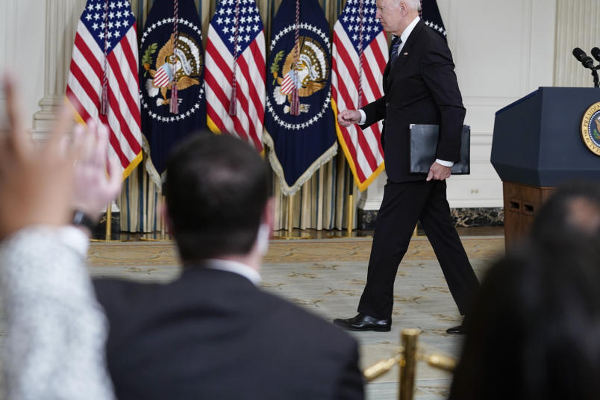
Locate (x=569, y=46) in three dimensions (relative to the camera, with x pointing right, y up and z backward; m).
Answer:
(2.63, 1.50, -17.32)

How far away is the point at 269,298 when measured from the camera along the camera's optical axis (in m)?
2.37

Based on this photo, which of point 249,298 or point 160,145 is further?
point 160,145

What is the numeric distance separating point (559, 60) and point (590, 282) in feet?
53.2

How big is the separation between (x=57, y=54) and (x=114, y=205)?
52.1 inches

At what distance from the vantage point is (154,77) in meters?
14.5

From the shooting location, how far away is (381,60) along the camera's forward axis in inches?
605

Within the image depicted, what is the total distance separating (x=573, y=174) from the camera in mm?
8044

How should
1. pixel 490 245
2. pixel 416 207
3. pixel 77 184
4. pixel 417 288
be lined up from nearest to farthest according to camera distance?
pixel 77 184, pixel 416 207, pixel 417 288, pixel 490 245

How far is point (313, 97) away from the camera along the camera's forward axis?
1534 cm

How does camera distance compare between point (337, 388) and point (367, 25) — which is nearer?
point (337, 388)

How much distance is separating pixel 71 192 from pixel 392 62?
7.28 m

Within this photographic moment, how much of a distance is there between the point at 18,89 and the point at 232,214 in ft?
3.37

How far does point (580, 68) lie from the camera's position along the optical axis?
17.4 meters

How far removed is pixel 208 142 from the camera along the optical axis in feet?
8.49

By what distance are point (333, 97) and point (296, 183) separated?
0.81m

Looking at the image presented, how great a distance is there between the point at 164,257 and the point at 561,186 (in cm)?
1017

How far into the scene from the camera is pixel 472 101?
55.4 ft

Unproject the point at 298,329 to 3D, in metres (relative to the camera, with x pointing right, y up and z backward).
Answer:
(0.00, -0.17, -2.31)

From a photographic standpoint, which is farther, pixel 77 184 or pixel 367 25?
pixel 367 25

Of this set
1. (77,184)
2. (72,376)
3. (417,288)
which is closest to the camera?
(72,376)

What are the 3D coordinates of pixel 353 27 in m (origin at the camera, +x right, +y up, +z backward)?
(0.46, 1.48, -15.33)

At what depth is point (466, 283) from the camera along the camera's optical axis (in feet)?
28.3
